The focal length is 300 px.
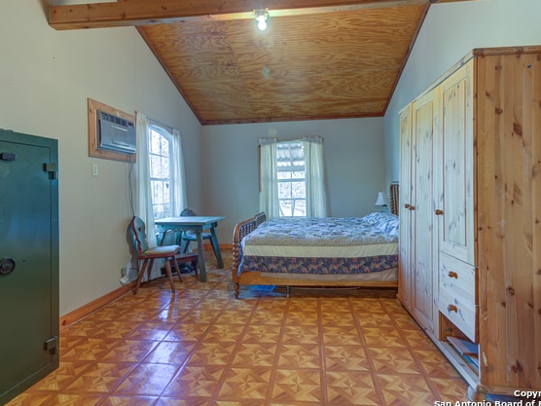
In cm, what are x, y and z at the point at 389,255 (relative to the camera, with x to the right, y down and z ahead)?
(123, 54, 306)

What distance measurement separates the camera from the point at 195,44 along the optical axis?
13.7 feet

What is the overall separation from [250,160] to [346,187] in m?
1.99

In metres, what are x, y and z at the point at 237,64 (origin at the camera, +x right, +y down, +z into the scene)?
(-0.48, -2.07, 4.50)

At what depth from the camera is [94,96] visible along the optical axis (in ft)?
10.2

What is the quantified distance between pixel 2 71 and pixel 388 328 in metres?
3.51

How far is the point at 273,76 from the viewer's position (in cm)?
474

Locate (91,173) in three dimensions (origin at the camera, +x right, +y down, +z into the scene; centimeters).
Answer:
(-178, -29, 305)

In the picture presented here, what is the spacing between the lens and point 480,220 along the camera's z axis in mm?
1573

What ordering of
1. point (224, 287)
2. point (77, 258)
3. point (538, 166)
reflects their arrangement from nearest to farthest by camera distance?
point (538, 166) < point (77, 258) < point (224, 287)

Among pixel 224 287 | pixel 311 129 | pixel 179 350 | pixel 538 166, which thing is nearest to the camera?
pixel 538 166

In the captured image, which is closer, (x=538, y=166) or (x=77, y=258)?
(x=538, y=166)

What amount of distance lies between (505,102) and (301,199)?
4.46 m

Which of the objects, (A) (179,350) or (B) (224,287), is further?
(B) (224,287)

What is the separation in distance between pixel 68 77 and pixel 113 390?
262cm

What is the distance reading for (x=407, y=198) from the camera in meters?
2.71

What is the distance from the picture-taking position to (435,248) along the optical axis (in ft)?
6.95

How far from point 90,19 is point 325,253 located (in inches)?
116

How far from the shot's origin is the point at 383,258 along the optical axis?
3072 millimetres

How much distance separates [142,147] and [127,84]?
76 cm

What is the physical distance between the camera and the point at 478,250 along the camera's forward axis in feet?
5.16

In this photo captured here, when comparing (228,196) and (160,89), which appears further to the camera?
(228,196)

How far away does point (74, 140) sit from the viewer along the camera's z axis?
9.32 ft
